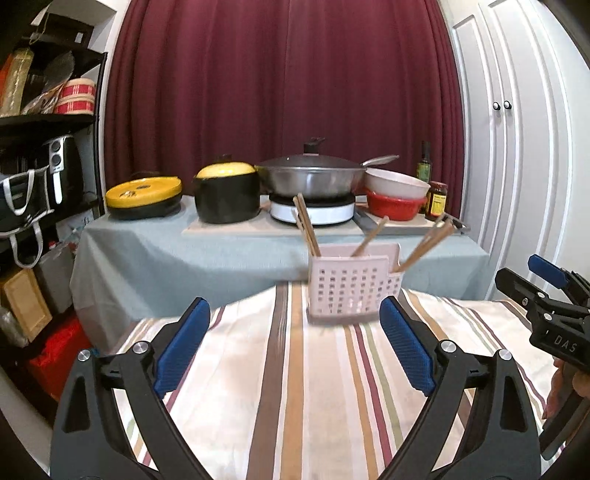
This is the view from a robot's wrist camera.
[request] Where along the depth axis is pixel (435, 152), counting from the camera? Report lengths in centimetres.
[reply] It's 79.6 cm away.
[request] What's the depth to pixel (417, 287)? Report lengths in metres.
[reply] Depth: 0.557 m.
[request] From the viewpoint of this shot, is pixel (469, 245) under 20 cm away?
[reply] nope
